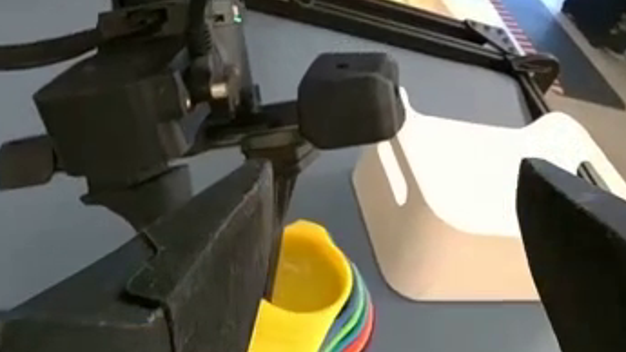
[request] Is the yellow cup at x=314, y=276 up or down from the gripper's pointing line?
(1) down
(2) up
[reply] 1
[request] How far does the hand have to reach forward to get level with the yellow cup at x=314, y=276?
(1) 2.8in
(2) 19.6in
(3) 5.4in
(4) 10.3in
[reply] 3
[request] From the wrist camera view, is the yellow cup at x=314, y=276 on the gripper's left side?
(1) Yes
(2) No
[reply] 1
